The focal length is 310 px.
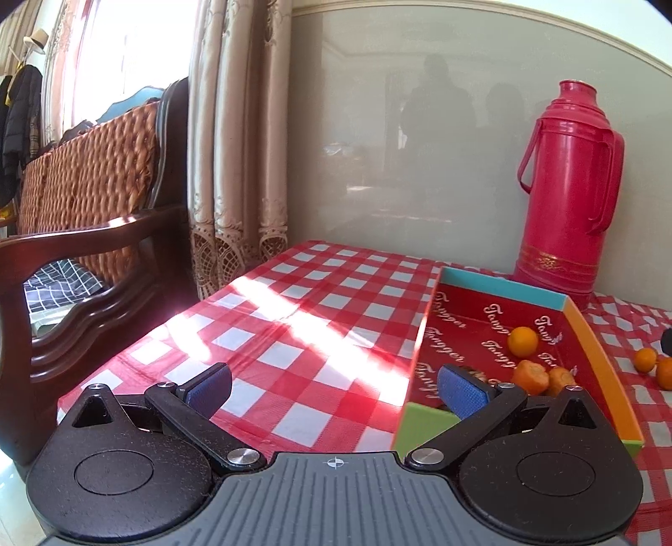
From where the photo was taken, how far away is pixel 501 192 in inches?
20.02

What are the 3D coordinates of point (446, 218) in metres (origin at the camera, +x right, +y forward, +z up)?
(0.213, 0.567, 0.137)

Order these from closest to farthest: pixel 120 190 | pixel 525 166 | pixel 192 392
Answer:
pixel 192 392, pixel 525 166, pixel 120 190

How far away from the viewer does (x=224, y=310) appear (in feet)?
1.136

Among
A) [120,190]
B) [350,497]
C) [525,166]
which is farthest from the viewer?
[120,190]

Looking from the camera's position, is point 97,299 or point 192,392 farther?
point 97,299

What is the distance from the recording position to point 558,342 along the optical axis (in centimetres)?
29.6

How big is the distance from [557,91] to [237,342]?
67.2 cm

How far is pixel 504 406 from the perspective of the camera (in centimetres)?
7.9

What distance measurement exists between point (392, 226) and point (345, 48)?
39.8 cm

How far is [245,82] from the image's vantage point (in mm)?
488

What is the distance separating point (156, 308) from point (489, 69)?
847 mm

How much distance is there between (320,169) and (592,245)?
1.751ft

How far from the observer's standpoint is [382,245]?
2.081ft

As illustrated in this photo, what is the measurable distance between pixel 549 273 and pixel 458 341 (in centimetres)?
22.6

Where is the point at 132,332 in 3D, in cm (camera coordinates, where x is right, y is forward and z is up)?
(-43.1, 56.1, -8.9)

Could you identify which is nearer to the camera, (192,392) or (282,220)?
(192,392)

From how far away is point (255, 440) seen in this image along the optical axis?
189mm

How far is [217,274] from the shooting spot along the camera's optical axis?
1.997 feet

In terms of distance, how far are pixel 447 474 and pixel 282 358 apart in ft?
0.756

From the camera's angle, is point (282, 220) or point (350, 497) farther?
point (282, 220)

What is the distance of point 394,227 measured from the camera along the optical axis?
0.614 meters

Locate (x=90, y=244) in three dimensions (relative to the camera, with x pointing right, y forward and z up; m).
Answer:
(-0.435, 0.429, 0.082)
